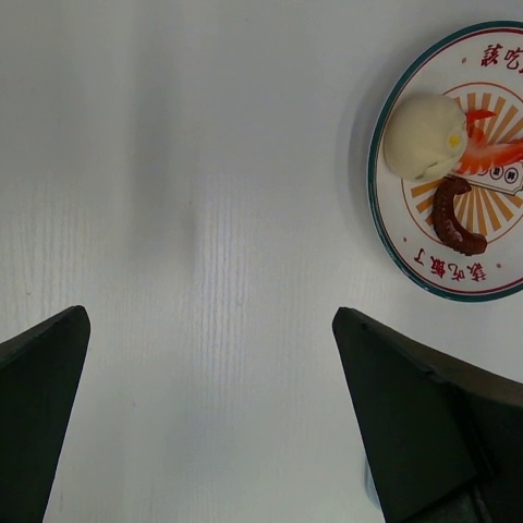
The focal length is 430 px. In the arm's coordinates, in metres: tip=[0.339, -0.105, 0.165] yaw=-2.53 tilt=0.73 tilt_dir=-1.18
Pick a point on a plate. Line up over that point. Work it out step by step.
Plate: pixel (502, 68)
Going straight down, the gripper lands at: (175, 260)
Error right in the picture ~ 0.237 m
Error up in the picture ~ 0.140 m
Picture right, in the arm's axes = (cos(yaw), sin(yaw)) = (cos(-2.53), sin(-2.53)) = (-0.819, -0.574)
Picture up, in the arm's axes = (-sin(yaw), cos(yaw)) = (0.574, -0.819)
Move = error right * picture right + error up * picture up = 0.237 * (-0.819, -0.574) + 0.140 * (0.574, -0.819) = (-0.114, -0.251) m
Goal = tip + move = (0.339, -0.105) + (-0.114, -0.251) = (0.225, -0.356) m
Length of the move = sqrt((-0.114)**2 + (-0.251)**2) = 0.276 m
Lined up before moving (within 0.02 m)? 0.276 >= 0.02, so no
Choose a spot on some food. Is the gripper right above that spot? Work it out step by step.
Food: pixel (425, 141)
Going straight down, the gripper lands at: (175, 260)
Error right in the picture ~ 0.159 m
Error up in the picture ~ 0.082 m
Picture right, in the arm's axes = (cos(yaw), sin(yaw)) = (cos(-2.53), sin(-2.53)) = (-0.819, -0.574)
Picture up, in the arm's axes = (-sin(yaw), cos(yaw)) = (0.574, -0.819)
Move = error right * picture right + error up * picture up = 0.159 * (-0.819, -0.574) + 0.082 * (0.574, -0.819) = (-0.083, -0.158) m
Goal = tip + move = (0.339, -0.105) + (-0.083, -0.158) = (0.256, -0.263) m
Length of the move = sqrt((-0.083)**2 + (-0.158)**2) = 0.178 m
Lined up (within 0.02 m)? 0.178 >= 0.02, so no
